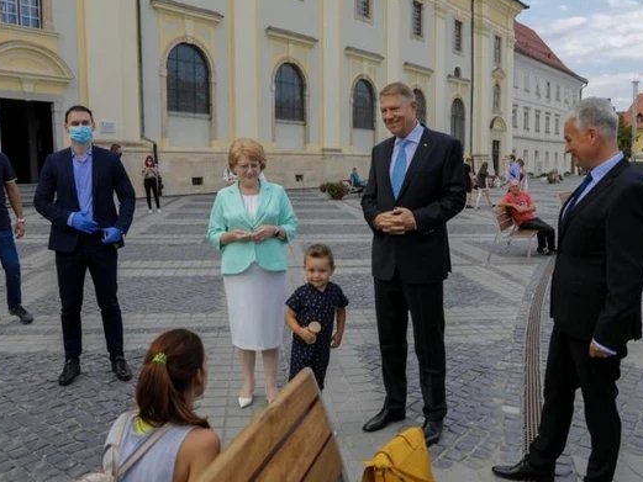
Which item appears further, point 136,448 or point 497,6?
point 497,6

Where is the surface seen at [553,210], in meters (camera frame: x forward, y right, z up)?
(20.17, 7.67, 1.02)

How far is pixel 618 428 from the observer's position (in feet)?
9.29

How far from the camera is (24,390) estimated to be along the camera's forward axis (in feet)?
14.8

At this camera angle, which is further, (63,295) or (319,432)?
(63,295)

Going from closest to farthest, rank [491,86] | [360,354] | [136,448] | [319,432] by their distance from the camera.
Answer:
[136,448] → [319,432] → [360,354] → [491,86]

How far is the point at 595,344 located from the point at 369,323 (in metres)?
3.90

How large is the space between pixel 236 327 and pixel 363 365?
4.79 feet

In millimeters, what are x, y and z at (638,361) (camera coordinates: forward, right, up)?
(5208, 2702, -1030)

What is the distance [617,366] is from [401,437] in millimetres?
1311

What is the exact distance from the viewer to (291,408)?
200 centimetres

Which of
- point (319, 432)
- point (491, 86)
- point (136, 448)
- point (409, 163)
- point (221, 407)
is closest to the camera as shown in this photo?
point (136, 448)

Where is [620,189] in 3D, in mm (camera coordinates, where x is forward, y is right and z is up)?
(2556, 1251, 217)

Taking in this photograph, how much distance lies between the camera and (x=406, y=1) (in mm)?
34516

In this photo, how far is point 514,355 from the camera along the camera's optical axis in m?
5.40

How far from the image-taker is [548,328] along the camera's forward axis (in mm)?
6293

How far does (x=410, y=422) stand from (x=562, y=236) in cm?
171

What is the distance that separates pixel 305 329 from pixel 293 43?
25.7 m

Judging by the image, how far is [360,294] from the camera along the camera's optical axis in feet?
25.3

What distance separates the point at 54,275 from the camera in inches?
340

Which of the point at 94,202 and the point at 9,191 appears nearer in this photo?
the point at 94,202

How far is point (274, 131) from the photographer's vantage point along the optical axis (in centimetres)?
2722

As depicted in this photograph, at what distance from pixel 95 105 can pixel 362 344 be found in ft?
59.6
